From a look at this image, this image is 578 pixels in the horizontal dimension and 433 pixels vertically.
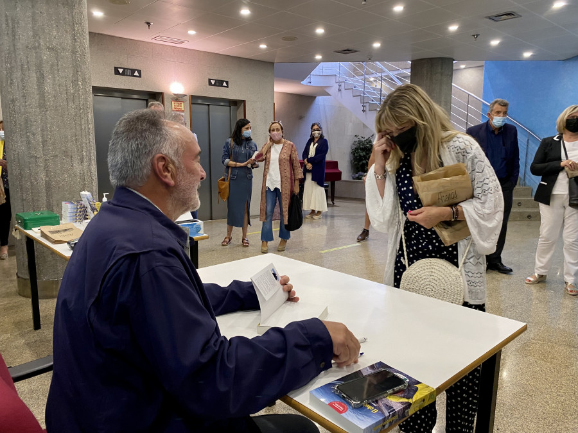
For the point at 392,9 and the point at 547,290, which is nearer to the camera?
the point at 547,290

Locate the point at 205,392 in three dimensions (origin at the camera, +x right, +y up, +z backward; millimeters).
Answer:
(-170, -358, -847)

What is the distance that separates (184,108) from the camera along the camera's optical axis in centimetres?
767

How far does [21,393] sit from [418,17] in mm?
6306

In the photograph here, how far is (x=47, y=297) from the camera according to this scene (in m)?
3.88

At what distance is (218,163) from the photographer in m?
8.45

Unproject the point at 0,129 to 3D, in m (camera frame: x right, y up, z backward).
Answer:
(-3.55, 1.07, -5.14)

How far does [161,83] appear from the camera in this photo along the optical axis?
24.2 feet

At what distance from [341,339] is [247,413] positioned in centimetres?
30

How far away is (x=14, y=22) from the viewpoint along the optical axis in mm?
3535

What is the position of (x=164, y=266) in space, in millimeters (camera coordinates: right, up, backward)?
(-256, -103, -861)

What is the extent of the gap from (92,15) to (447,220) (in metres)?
5.79

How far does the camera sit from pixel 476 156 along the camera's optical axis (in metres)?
1.78

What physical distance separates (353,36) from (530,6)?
2580 mm

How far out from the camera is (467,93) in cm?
1122

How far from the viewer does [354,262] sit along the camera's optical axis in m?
5.10

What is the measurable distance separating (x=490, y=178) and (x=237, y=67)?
24.2ft

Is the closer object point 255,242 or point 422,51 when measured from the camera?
point 255,242

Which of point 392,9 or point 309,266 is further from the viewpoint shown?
point 392,9

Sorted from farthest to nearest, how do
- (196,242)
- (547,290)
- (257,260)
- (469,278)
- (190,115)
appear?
(190,115) → (547,290) → (196,242) → (257,260) → (469,278)

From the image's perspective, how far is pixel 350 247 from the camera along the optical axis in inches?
234

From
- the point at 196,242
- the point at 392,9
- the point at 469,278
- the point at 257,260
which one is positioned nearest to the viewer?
the point at 469,278

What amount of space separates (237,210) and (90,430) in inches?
201
